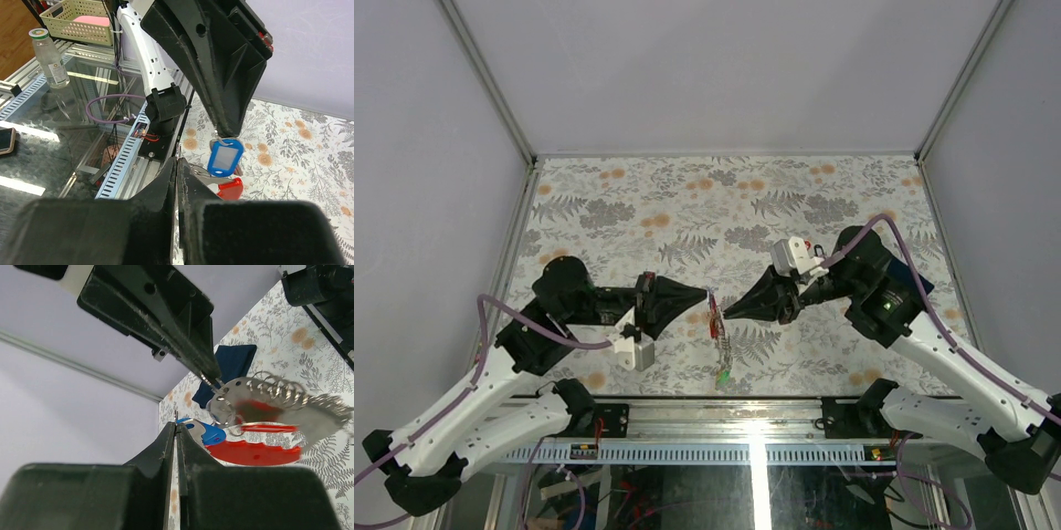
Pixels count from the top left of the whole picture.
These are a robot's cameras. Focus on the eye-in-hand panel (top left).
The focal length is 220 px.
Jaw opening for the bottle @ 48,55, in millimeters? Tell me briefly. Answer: The real-world width of the bottle @ 48,55 is close to 64 mm.
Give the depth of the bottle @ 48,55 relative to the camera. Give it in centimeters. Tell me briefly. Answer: The bottle @ 48,55 appears at a camera distance of 59.9 cm.
